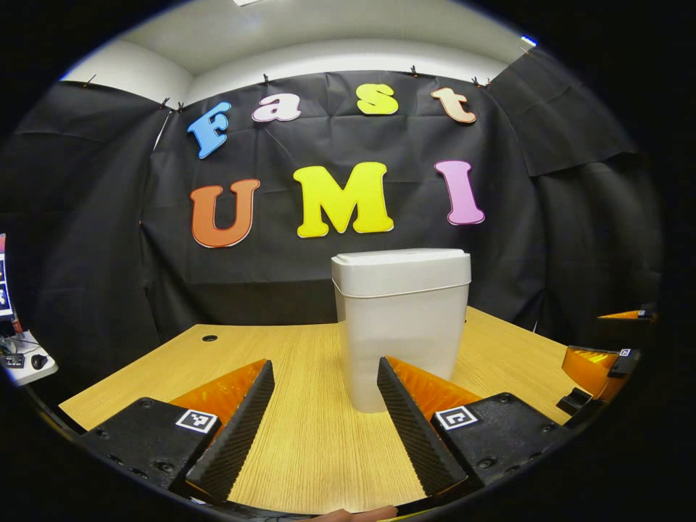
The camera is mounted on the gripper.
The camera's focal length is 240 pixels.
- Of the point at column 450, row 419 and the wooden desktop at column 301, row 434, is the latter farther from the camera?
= yep
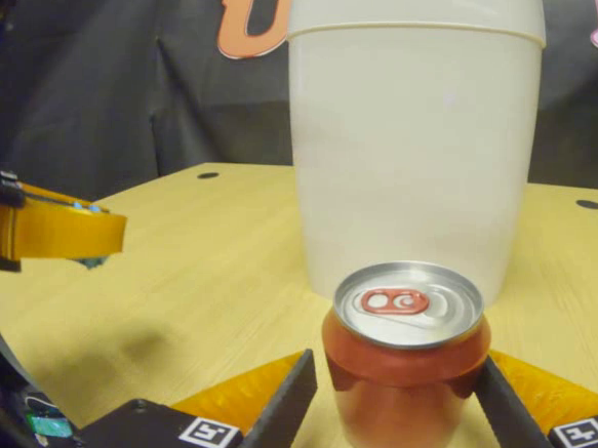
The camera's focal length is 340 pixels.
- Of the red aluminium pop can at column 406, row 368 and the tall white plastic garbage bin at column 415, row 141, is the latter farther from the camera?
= yep
